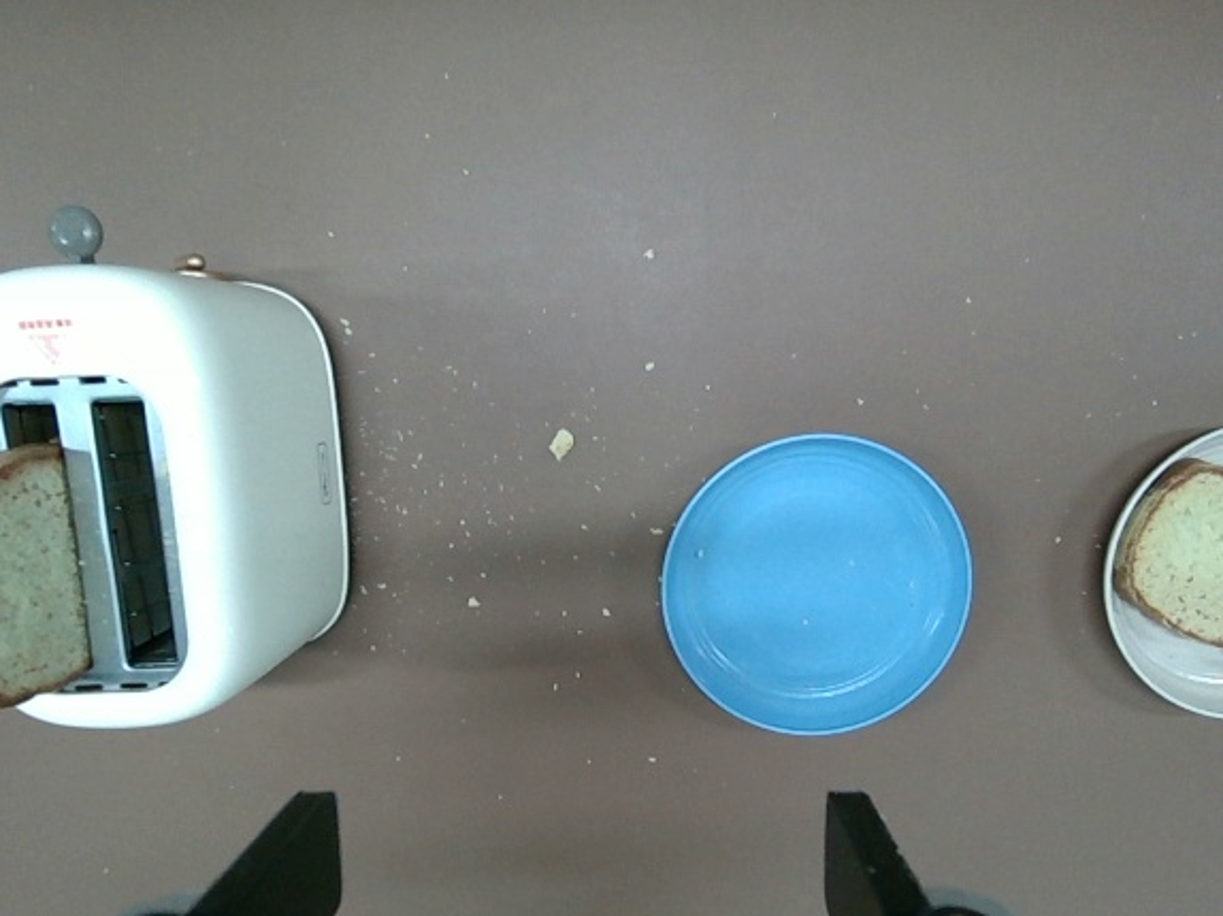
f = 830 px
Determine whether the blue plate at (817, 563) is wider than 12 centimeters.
Yes.
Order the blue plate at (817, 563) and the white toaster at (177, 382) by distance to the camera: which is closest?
The white toaster.
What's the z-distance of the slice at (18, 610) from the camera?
Roughly 35 centimeters.
